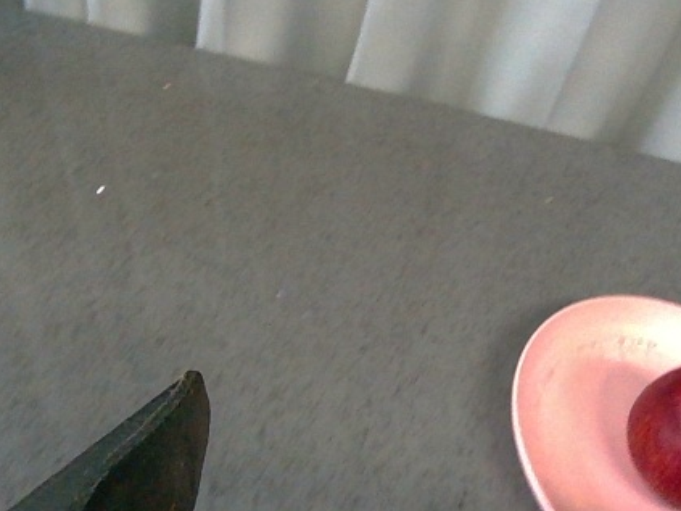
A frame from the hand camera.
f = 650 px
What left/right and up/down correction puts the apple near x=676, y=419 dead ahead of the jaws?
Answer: That's 14.0 cm to the right and 17.6 cm down.
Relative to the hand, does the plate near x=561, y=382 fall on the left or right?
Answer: It's right for the plate near x=561, y=382.
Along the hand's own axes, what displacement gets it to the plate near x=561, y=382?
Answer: Using the gripper's own axes, the move from the fingertips to the plate near x=561, y=382 is 9.6 cm to the right, 20.7 cm down and 24.7 cm forward.
